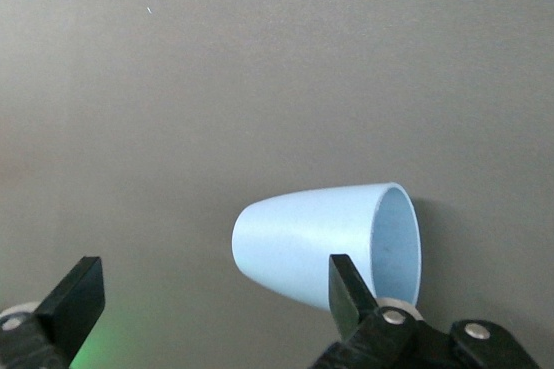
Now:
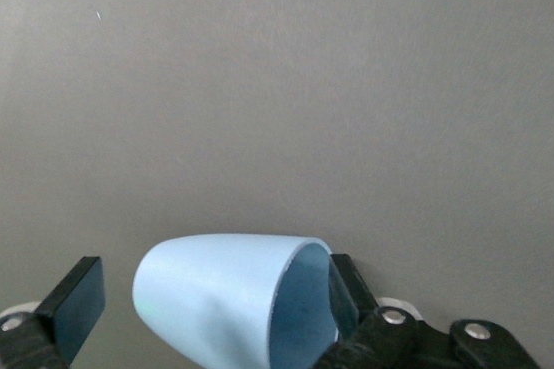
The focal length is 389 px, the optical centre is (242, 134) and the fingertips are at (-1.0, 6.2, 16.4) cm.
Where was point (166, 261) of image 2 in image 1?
[260, 220]
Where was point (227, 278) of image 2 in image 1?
[323, 225]
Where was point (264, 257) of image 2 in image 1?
[354, 204]
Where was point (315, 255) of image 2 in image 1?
[395, 200]
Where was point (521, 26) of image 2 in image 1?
out of view
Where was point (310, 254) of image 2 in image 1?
[389, 198]
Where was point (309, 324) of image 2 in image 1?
[392, 261]
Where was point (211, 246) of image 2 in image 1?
[299, 202]
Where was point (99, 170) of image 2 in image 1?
[172, 152]
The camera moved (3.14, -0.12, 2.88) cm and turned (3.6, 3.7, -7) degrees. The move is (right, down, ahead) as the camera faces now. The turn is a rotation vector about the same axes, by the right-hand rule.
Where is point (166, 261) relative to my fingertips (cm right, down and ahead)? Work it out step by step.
In image 1: (260, 220)
Lens distortion: small
Corrected for the turn = (260, 220) rotated by (-3.6, -3.7, 7) degrees = (223, 246)
Parallax in x = 223 - 166 = 57 px
Pixels from centre = 223 - 242 = -19 px
Depth = (focal length · move right - pixels from centre · move ahead) / parallax = (389 · 3.14 - (-19) · 2.88) / 57 = (1221.46 - (-54.72)) / 57 = 1276.18 / 57 = 22.4 cm
Right of the camera = (x - centre x) · depth / focal length = (166 - 242) · 22.4 / 389 = -4.4 cm
Down from the camera = (y - centre y) · depth / focal length = (261 - 134) · 22.4 / 389 = 7.3 cm
Offset = (right, down, depth) - fingertips = (-4.4, 7.3, 22.4) - (-1.0, 6.2, 16.4) = (-3.4, 1.1, 6.0) cm
Would closing now pinch that exact spot? no
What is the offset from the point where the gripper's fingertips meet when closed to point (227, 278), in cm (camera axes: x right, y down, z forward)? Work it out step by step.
In image 1: (323, 225)
Lens distortion: small
Corrected for the turn = (323, 225) rotated by (-3.6, -3.7, 7) degrees = (285, 258)
Parallax in x = 285 - 227 = 58 px
Pixels from centre = 285 - 242 = 43 px
Depth = (focal length · move right - pixels from centre · move ahead) / parallax = (389 · 3.14 - 43 · 2.88) / 58 = (1221.46 - 123.84) / 58 = 1097.62 / 58 = 18.9 cm
Right of the camera = (x - centre x) · depth / focal length = (227 - 242) · 18.9 / 389 = -0.7 cm
Down from the camera = (y - centre y) · depth / focal length = (278 - 134) · 18.9 / 389 = 7.0 cm
Offset = (right, down, depth) - fingertips = (-0.7, 7.0, 18.9) - (-1.0, 6.2, 16.4) = (0.3, 0.8, 2.5) cm
Would closing now pinch that exact spot? no
